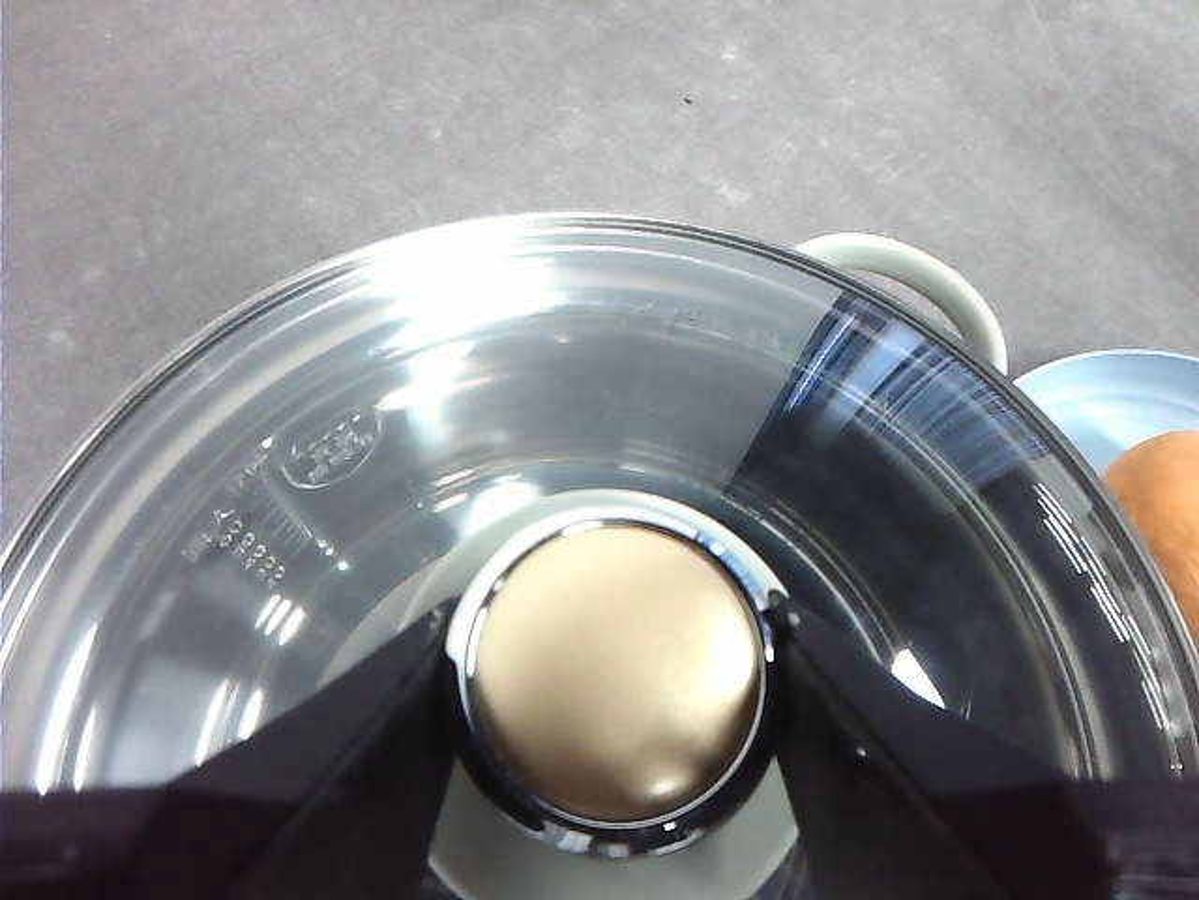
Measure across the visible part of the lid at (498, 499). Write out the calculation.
Physical span ≈ 22.8 cm
Opposite edges: (38, 506), (1102, 492)
Apparent span = √((1102 - 38)² + (506 - 492)²) = 1064 px
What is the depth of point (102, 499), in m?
0.18
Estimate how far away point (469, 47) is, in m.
0.43
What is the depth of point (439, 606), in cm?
12.5
